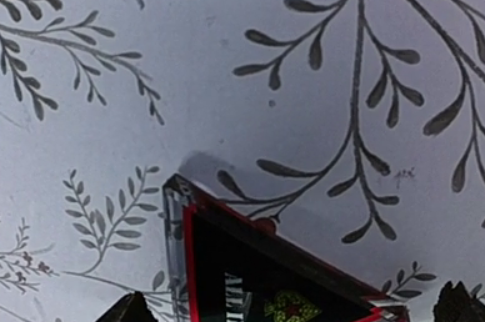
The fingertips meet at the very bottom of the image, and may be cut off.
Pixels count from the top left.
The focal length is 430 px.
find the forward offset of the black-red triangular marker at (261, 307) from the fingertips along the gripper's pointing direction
0.6cm
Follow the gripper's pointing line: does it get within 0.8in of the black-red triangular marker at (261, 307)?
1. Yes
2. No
1. Yes
